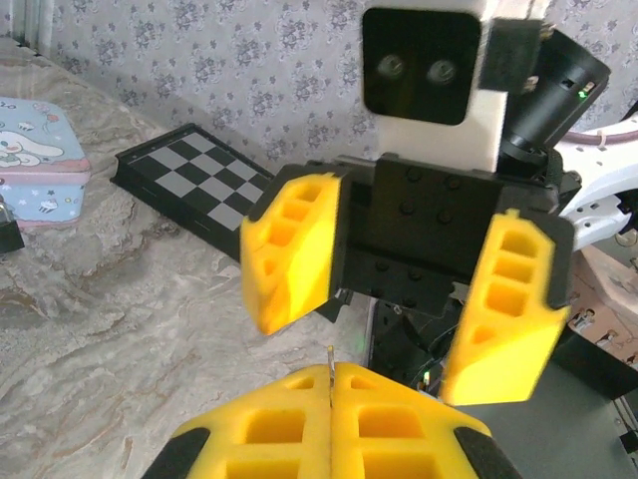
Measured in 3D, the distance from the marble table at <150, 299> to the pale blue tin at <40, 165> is 6.7 in.
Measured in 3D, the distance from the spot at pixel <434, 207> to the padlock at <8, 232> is 16.0 in.
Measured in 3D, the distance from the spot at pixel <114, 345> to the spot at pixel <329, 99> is 20.1 in.
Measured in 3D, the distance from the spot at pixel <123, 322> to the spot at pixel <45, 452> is 4.9 in.
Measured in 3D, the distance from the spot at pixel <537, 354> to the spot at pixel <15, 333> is 15.7 in.
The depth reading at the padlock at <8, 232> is 14.6 in.
